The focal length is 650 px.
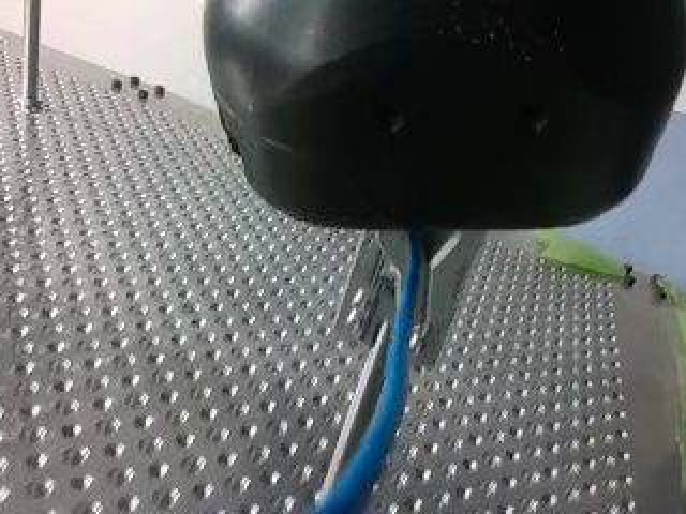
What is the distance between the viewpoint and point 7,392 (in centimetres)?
28.0

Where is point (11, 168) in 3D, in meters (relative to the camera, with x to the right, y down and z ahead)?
(-0.226, -0.061, 0.463)

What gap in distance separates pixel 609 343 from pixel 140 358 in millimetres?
324

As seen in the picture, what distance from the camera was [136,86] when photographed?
692 millimetres

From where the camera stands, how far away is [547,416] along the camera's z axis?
1.190 feet

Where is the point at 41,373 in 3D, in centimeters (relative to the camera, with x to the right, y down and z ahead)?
(-13.3, 5.2, 29.5)

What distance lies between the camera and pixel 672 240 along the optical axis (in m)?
0.715

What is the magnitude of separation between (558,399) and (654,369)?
4.42 inches

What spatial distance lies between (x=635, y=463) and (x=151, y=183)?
0.379 meters

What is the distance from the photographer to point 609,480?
32.6cm

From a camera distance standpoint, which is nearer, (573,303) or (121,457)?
(121,457)

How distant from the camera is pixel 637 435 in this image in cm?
36.8

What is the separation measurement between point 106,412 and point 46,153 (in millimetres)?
283

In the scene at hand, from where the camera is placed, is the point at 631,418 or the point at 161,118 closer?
the point at 631,418

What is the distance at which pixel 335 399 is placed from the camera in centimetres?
32.9

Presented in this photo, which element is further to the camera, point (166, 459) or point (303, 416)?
point (303, 416)

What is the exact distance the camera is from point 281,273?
43.0 centimetres
